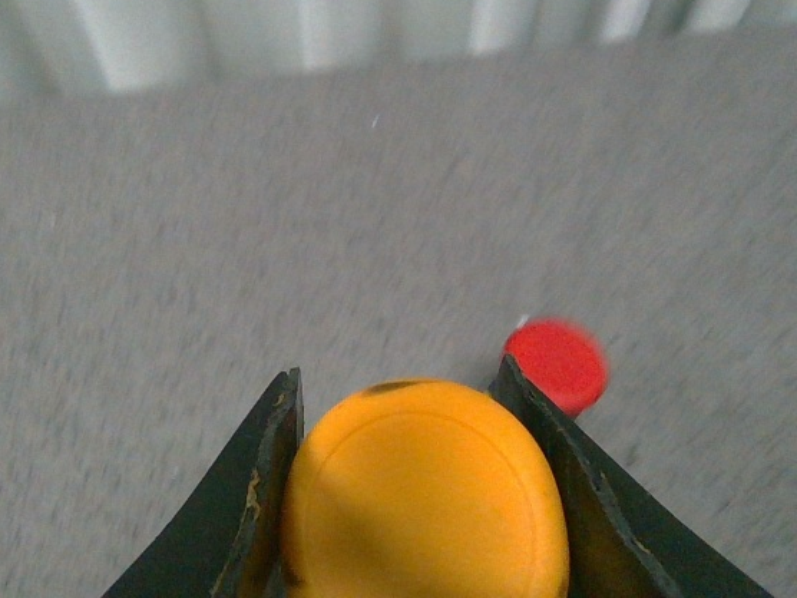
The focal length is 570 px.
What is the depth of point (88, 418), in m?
0.275
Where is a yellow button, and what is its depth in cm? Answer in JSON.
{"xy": [422, 494], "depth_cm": 7.3}
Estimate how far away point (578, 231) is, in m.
0.332
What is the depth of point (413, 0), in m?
0.458
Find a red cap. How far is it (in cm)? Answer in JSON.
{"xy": [559, 354], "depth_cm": 19.8}
